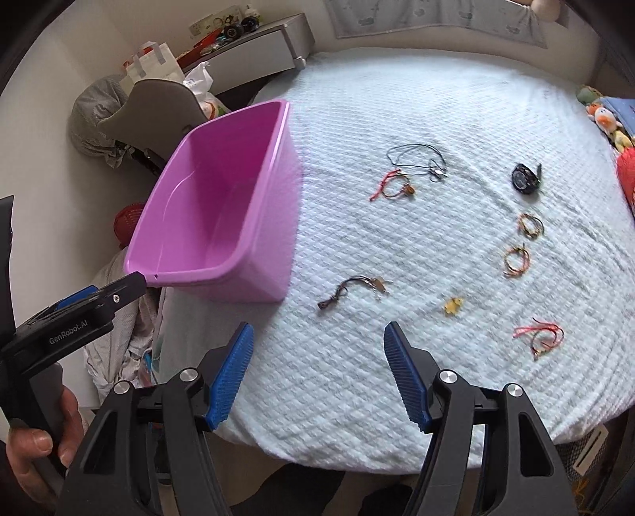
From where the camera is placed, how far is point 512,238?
33.2 centimetres

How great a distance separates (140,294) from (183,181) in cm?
37.0

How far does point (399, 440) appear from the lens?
0.270 meters

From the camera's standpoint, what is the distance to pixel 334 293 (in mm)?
383

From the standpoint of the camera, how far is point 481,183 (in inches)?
15.18

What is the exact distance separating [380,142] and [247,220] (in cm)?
40.5

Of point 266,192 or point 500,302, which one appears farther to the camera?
point 500,302

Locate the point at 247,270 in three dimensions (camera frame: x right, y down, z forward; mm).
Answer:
(-83, -1, 278)

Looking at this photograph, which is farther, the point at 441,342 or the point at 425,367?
the point at 441,342

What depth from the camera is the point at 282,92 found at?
0.718 metres

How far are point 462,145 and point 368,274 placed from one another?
39.1cm

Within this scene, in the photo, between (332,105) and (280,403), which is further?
(332,105)

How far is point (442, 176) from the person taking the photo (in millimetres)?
421

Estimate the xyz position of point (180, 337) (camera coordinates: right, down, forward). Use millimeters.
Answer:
(-278, 134, 421)

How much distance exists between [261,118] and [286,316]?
0.374m

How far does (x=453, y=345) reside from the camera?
0.998ft

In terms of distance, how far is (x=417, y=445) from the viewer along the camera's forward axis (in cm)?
25.9

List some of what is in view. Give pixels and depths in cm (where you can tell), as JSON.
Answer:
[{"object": "yellow charm", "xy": [453, 306], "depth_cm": 32.6}, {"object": "brown cord bracelet", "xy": [342, 286]}, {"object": "black necklace", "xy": [417, 159]}, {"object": "black watch", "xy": [526, 180]}, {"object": "pale quilted bed", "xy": [437, 119], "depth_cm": 48.2}, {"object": "red string bracelet", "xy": [542, 337]}]
